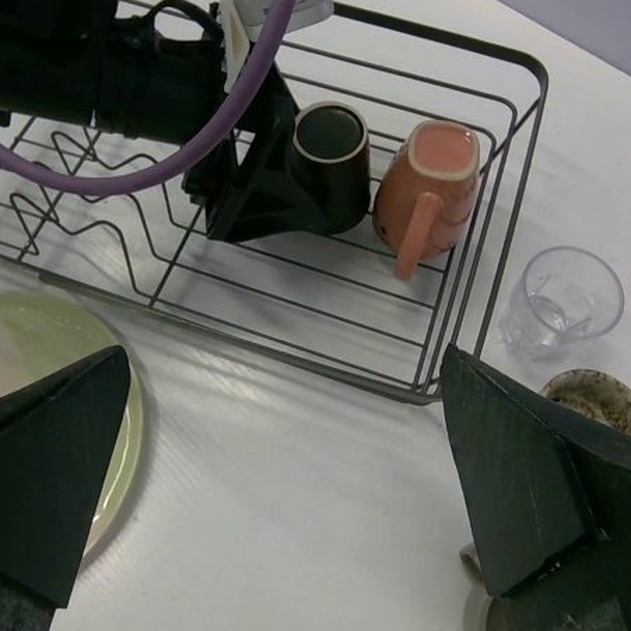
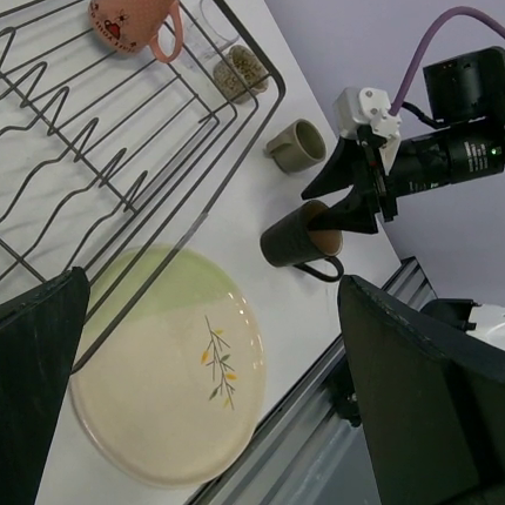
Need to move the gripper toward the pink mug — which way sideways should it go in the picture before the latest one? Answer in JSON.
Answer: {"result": "right"}
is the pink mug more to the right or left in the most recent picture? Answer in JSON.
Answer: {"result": "left"}
